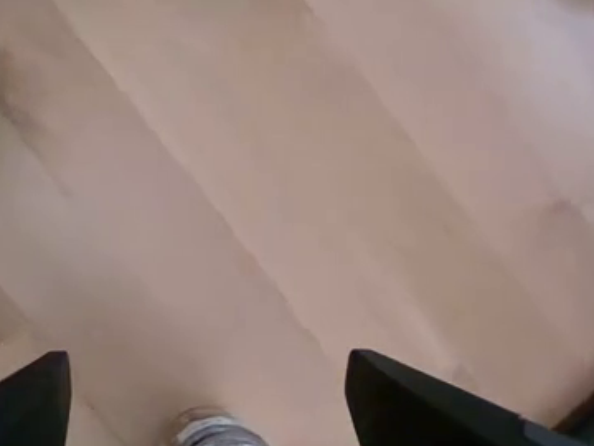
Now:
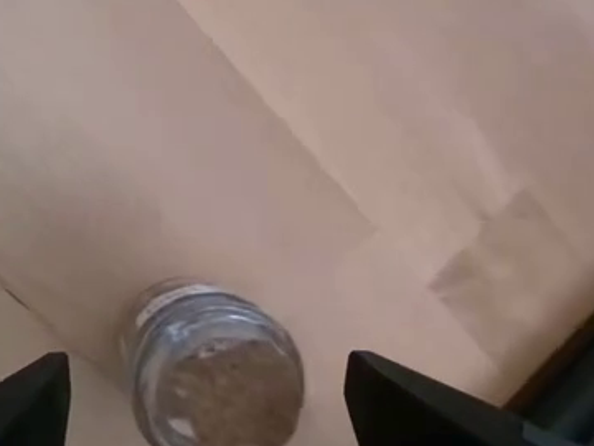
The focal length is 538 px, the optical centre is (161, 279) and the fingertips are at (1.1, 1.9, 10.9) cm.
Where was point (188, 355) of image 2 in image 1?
out of view
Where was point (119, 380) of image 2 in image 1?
out of view
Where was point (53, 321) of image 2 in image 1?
[117, 430]
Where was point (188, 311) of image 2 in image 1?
[216, 437]
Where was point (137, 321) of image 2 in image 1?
[178, 437]
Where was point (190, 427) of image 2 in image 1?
out of view
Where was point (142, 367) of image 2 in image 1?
out of view
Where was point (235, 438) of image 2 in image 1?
out of view
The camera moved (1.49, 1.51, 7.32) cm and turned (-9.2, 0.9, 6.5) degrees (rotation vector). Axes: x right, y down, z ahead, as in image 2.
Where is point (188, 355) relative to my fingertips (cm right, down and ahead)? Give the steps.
Same point in image 1: out of view, so can't triangulate
Depth by eye ≈ 11.4 cm
Right of the camera = (x - centre x) * depth / focal length = (188 - 161) * 11.4 / 538 = 0.6 cm
Down from the camera = (y - centre y) * depth / focal length = (355 - 279) * 11.4 / 538 = 1.6 cm
From the fingertips = (right, down, depth) - fingertips = (0.6, 1.6, 11.4) - (1.1, 1.9, 10.9) = (-0.5, -0.3, 0.5) cm
Would closing now pinch that exact spot? maybe
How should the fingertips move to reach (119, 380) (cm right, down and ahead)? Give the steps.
Same point in image 1: out of view, so can't triangulate
Depth by eye ≈ 17.2 cm
Right of the camera = (x - centre x) * depth / focal length = (119 - 161) * 17.2 / 538 = -1.3 cm
Down from the camera = (y - centre y) * depth / focal length = (380 - 279) * 17.2 / 538 = 3.2 cm
From the fingertips = (right, down, depth) - fingertips = (-1.3, 3.2, 17.2) - (1.1, 1.9, 10.9) = (-2.4, 1.3, 6.3) cm
Would closing now pinch that exact spot? no
